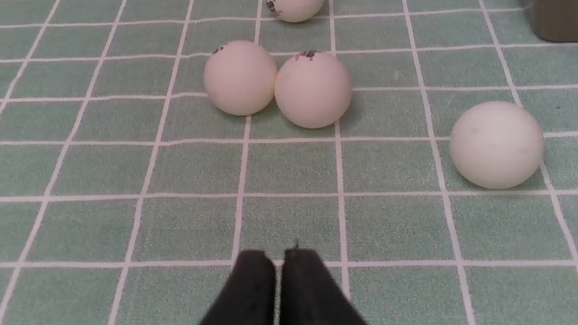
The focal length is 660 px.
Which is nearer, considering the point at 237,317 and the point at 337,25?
the point at 237,317

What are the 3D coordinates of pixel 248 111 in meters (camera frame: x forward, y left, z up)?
(0.353, 0.022, 0.027)

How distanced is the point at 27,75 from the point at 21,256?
144mm

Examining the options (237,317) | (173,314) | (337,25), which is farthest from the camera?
(337,25)

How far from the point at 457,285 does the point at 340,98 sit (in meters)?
0.109

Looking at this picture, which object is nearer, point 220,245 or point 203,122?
point 220,245

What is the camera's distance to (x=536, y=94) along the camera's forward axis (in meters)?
0.365

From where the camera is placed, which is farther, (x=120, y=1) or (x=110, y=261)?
(x=120, y=1)

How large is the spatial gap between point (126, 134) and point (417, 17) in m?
0.200

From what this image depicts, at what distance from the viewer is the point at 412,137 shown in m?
0.347

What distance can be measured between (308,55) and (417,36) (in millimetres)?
104

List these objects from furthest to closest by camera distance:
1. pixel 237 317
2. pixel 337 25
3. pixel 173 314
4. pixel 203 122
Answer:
pixel 337 25
pixel 203 122
pixel 173 314
pixel 237 317

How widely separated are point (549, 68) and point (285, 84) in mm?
156

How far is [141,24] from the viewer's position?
1.419 ft

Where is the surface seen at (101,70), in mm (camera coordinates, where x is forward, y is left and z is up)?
(399, 115, 57)

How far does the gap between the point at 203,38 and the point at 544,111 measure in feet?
0.678

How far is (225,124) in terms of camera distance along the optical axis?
0.359 meters

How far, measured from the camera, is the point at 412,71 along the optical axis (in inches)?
15.16

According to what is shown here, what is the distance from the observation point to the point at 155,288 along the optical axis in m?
0.285

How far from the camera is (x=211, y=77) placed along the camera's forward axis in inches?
13.53

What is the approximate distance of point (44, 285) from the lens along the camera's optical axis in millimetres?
287

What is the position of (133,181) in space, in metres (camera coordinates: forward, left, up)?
(0.331, 0.079, -0.009)

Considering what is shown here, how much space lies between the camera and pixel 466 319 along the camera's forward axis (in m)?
0.271
